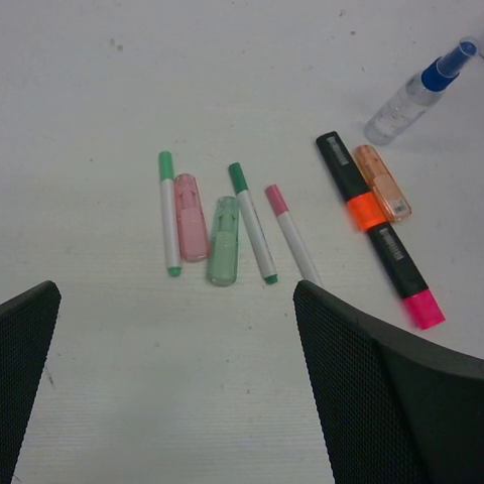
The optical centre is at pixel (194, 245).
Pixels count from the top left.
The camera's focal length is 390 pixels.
> Please report the offset of the blue-capped bottle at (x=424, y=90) from the fingertips as a signed x, y, z triple in meters along the camera axes x right, y down, z forward.
(0.202, -0.154, 0.179)
